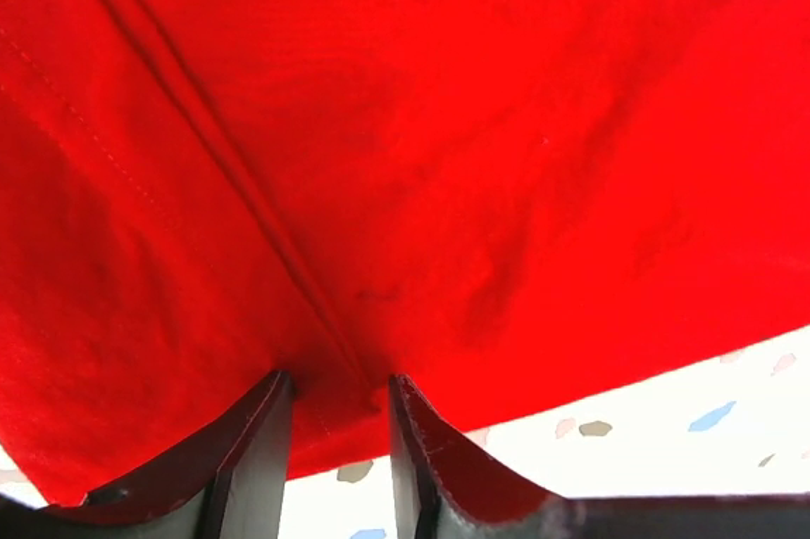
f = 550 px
1. fingertips—the red cloth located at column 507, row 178 distance? In meters, please. Digits only.
0.068
